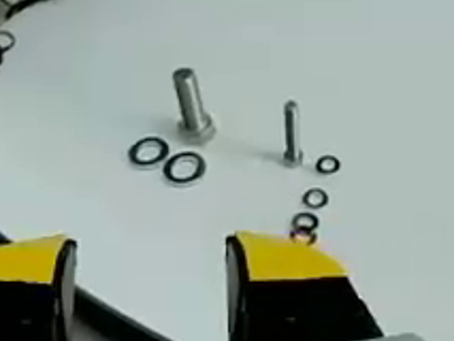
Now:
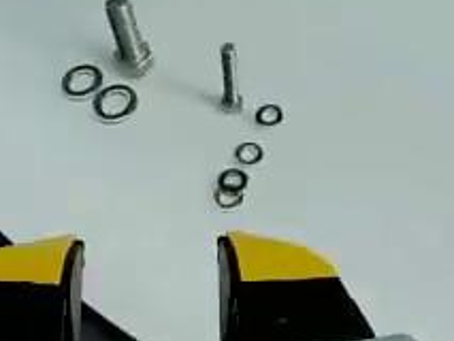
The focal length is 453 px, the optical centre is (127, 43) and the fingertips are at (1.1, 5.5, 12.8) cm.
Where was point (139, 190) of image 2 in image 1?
[217, 242]
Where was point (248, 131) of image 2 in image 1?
[311, 179]
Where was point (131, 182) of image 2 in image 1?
[208, 235]
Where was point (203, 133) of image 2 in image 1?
[269, 186]
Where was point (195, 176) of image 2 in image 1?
[267, 224]
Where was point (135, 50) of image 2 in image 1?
[198, 119]
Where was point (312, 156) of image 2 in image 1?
[373, 200]
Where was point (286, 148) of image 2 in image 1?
[350, 194]
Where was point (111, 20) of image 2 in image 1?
[178, 91]
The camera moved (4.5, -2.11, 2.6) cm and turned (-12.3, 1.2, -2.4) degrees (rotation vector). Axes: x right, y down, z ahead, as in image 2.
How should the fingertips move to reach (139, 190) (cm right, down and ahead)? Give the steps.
Same point in image 1: (217, 242)
Lens distortion: too large to triangulate
Depth ≈ 28.8 cm
Right of the camera ≈ 0.8 cm
Down from the camera ≈ 9.7 cm
Offset = (right, down, depth) - fingertips = (0.8, 9.7, 28.8) - (1.1, 5.5, 12.8) = (-0.3, 4.2, 16.0) cm
Between the fingers? no
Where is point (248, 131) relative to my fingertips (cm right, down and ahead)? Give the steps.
Same point in image 1: (311, 179)
Lens distortion: too large to triangulate
Depth ≈ 30.1 cm
Right of the camera ≈ 8.3 cm
Down from the camera ≈ 6.0 cm
Offset = (right, down, depth) - fingertips = (8.3, 6.0, 30.1) - (1.1, 5.5, 12.8) = (7.2, 0.5, 17.3) cm
Between the fingers? no
